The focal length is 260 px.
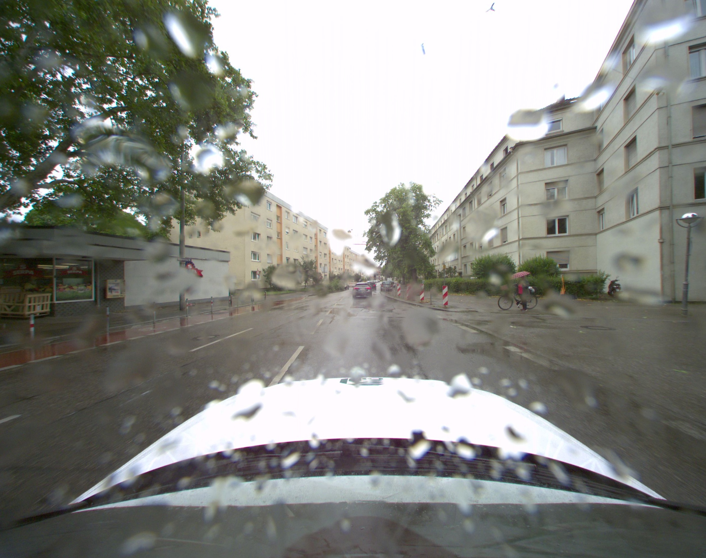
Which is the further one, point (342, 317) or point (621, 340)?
point (342, 317)

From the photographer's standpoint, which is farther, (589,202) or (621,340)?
(589,202)

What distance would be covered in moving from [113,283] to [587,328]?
843 inches

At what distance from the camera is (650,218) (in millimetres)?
14347

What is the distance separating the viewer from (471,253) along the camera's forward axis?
129 feet

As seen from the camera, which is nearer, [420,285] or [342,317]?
[342,317]

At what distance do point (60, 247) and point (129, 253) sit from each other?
2.77 metres

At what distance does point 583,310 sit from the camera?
1118cm

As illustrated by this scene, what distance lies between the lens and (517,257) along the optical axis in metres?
25.0

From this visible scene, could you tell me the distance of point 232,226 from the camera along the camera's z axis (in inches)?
1406

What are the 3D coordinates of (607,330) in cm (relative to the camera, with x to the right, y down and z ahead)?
(650, 136, 689)

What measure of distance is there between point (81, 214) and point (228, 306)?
999 centimetres

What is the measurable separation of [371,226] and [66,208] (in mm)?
31738

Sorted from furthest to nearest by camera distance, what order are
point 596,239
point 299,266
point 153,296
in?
point 299,266
point 596,239
point 153,296

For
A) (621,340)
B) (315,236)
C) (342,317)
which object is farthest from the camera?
(315,236)

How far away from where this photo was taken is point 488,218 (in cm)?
3216

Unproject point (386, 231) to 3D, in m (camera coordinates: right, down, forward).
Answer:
(4.38, -6.89, 40.22)

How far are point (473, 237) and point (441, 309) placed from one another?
1007 inches

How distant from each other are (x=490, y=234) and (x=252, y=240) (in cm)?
3163

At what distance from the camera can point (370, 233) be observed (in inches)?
1574

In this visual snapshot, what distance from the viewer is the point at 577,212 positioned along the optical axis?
871 inches

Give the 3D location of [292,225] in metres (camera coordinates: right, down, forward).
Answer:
(-12.44, -9.82, 50.25)

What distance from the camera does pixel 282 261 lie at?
46088 millimetres
